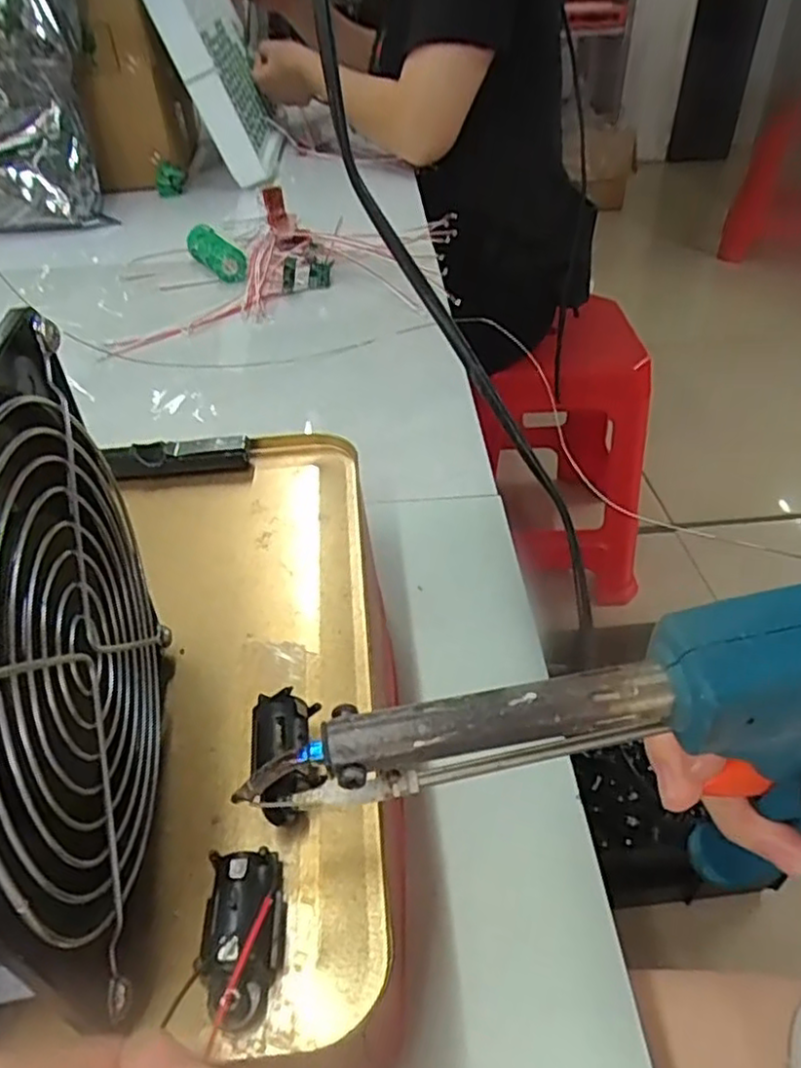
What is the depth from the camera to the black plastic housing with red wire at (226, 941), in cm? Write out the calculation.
Edge pixels: (264, 847), (207, 1051)
True size across the view: about 4.9 cm
Size in the image = sqrt((264 - 207)^2 + (1051 - 847)^2) = 212 px
Focal length: about 690 px
Distance from the camera = focal length * true size / size in the image = 690 * 4.9 / 212 = 15.9 cm
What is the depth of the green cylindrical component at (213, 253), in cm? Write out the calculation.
Edge pixels: (188, 233), (246, 277)
True size across the view: about 6.8 cm
Size in the image = sqrt((246 - 188)^2 + (277 - 233)^2) = 73 px
Distance from the camera = focal length * true size / size in the image = 690 * 6.8 / 73 = 64.3 cm
